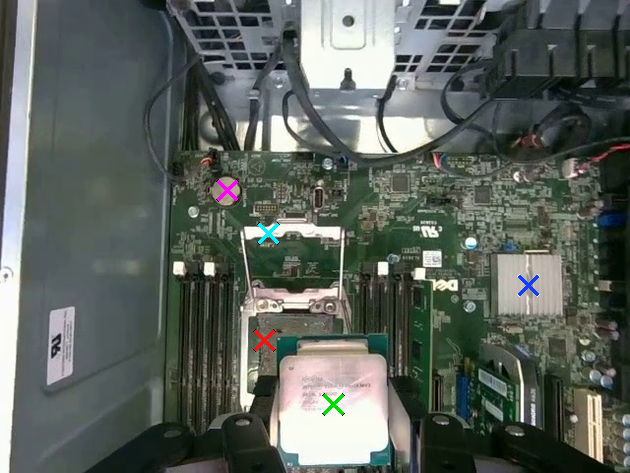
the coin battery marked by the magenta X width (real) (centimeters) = 2.0
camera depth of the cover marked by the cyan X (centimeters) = 23.1
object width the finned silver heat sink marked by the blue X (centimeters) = 4.6
